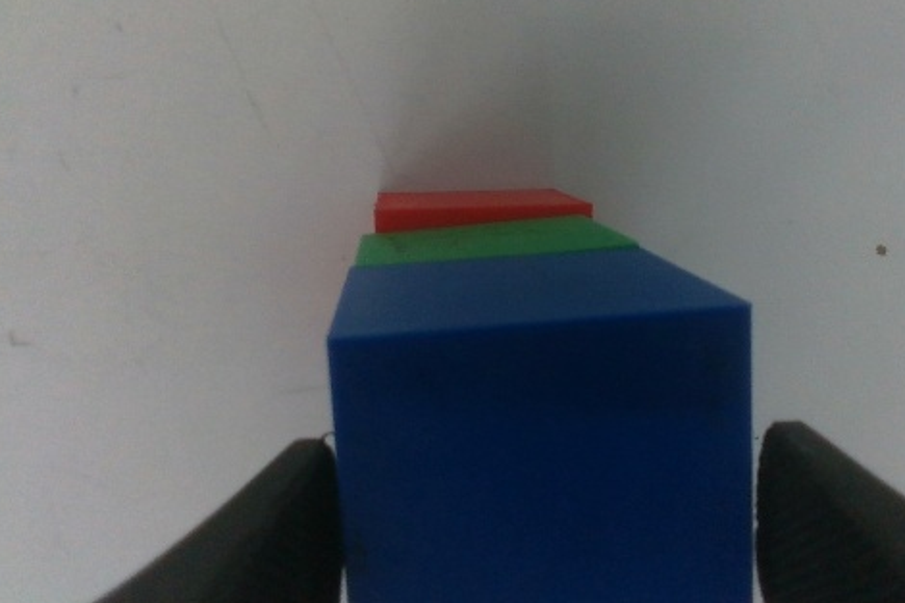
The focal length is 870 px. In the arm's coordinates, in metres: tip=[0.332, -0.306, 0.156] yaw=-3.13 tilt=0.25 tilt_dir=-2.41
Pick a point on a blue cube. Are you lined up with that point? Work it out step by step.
Blue cube: pixel (543, 374)
Going straight down, the gripper lands at: (552, 499)
Offset right in the image ~ -0.001 m
Offset up in the image ~ 0.019 m
Image right, in the arm's axes = (cos(yaw), sin(yaw)) = (cos(-3.13), sin(-3.13)) = (-1.000, -0.012)
Image up, in the arm's axes = (-sin(yaw), cos(yaw)) = (0.012, -1.000)
Move = offset right * image right + offset up * image up = -0.001 * (-1.000, -0.012) + 0.019 * (0.012, -1.000) = (0.001, -0.019) m
Goal = tip + move = (0.332, -0.306) + (0.001, -0.019) = (0.333, -0.325) m
Distance to move = sqrt(0.001**2 + (-0.019)**2) = 0.019 m
Lined up (within 0.02 m)? 0.019 < 0.02, so yes
